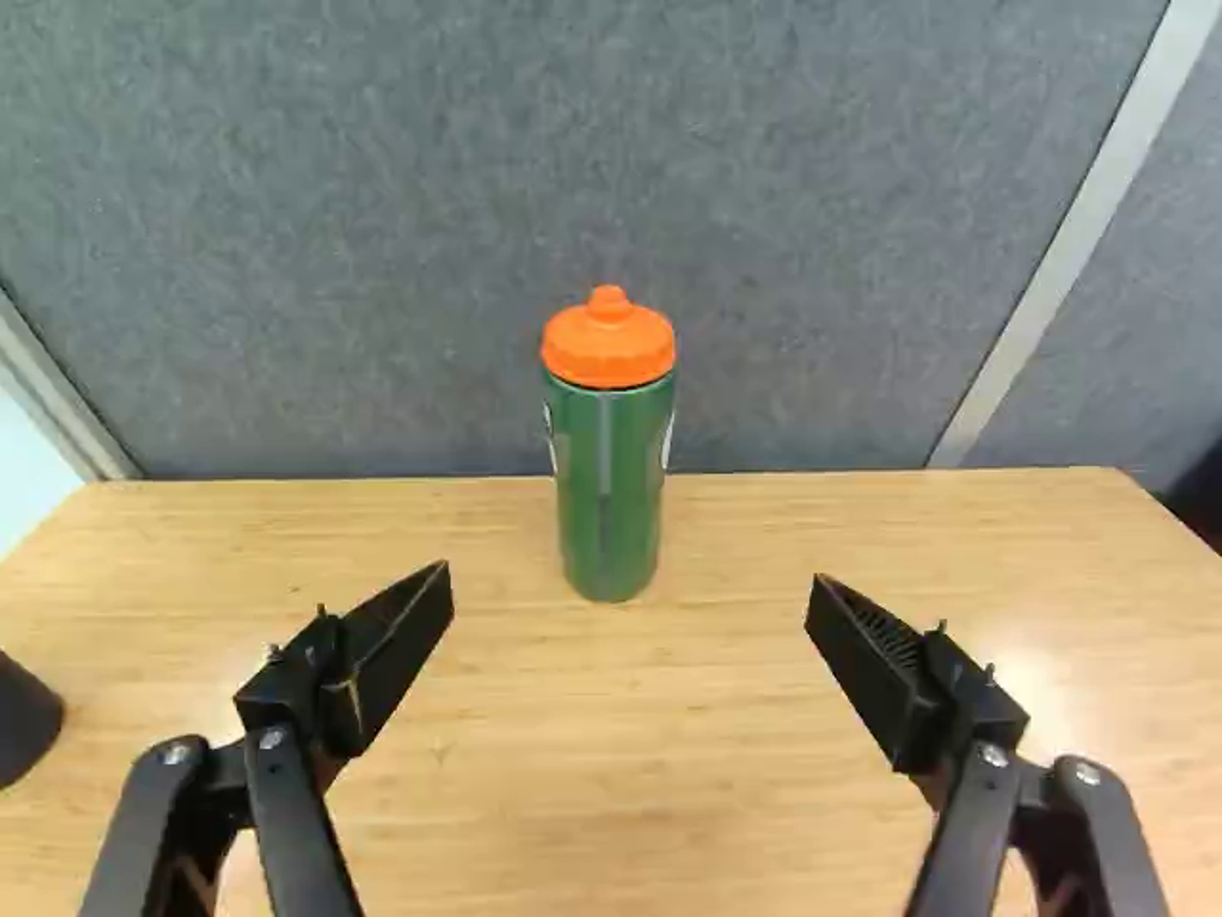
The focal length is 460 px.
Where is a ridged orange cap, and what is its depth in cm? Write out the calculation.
Pixel: (608, 342)
Opposite edges: (543, 337), (673, 337)
Span in the image = 673 − 543 = 130 px
Actual span ≈ 6.4 cm
Depth = focal length × actual span ÷ span in the image = 460 × 6.4 ÷ 130 = 22.6 cm
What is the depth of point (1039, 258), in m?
0.361
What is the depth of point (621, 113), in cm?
28.8
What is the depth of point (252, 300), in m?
0.348
